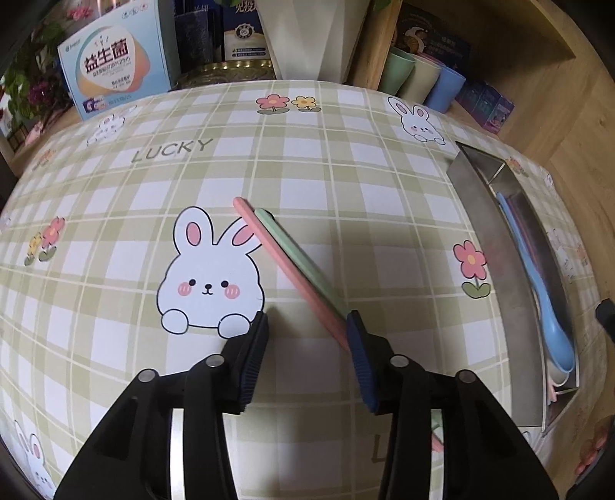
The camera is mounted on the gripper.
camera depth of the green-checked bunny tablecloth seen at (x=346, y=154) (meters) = 0.208
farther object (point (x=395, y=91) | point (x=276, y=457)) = point (x=395, y=91)
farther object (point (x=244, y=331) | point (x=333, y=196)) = point (x=333, y=196)
